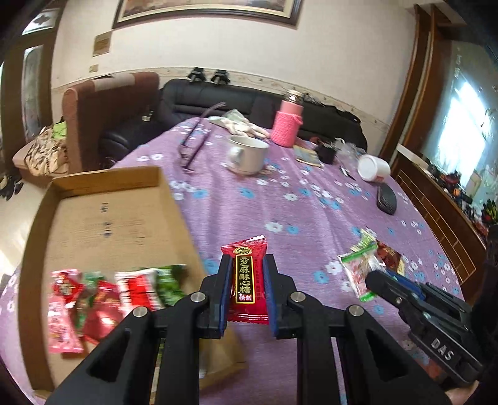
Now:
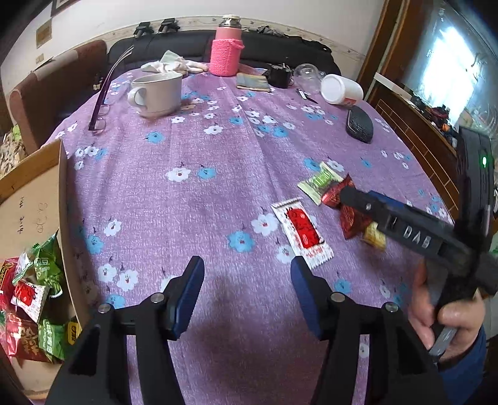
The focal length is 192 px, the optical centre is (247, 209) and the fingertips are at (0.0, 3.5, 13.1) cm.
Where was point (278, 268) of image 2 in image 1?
[343, 294]
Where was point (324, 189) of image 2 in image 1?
[367, 250]
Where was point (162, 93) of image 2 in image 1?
[256, 158]
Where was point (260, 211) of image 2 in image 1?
[330, 260]
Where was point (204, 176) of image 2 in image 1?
[292, 232]
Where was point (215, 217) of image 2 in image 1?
[303, 260]
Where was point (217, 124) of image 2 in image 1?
[292, 193]
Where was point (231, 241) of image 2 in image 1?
[315, 276]
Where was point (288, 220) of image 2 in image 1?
[348, 266]
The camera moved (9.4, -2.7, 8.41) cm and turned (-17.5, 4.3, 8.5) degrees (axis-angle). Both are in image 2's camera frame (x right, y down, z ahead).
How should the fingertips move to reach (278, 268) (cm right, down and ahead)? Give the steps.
In image 1: (343, 294)
Lens distortion: too large to triangulate
Depth by eye: about 16.1 cm
Right of the camera: about 2.7 cm
Down from the camera: about 5.2 cm
Offset = (right, down, depth) - fingertips = (2.7, 5.2, 16.1) - (0.0, 3.5, 13.1) = (2.7, 1.7, 3.0) cm
Is that point where the fingertips would close? no
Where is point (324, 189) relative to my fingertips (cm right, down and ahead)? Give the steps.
In image 1: (367, 250)
Lens distortion: too large to triangulate
Depth by eye: about 21.4 cm
Right of the camera: about 9.1 cm
Down from the camera: about -2.3 cm
Offset = (right, down, depth) - fingertips = (9.1, -2.3, 21.4) - (0.0, 3.5, 13.1) = (9.1, -5.8, 8.3) cm
Is that point where the fingertips would close? no
